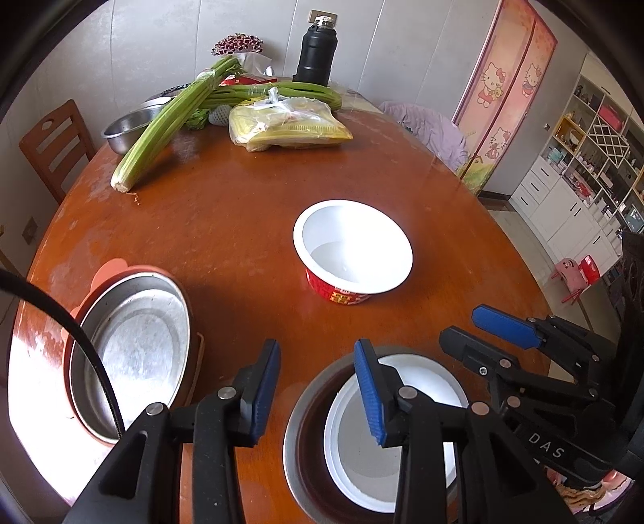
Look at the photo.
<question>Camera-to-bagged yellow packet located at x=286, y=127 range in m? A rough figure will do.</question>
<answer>0.35</answer>
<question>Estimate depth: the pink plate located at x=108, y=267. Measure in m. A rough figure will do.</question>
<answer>0.17</answer>
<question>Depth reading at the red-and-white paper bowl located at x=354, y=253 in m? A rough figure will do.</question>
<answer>0.27</answer>
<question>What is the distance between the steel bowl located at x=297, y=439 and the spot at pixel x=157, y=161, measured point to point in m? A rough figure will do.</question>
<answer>0.46</answer>
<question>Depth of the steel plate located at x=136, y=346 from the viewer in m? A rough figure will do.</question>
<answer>0.15</answer>
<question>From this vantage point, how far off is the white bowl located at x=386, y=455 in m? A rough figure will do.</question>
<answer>0.16</answer>
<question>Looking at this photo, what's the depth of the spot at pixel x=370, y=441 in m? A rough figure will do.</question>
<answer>0.16</answer>
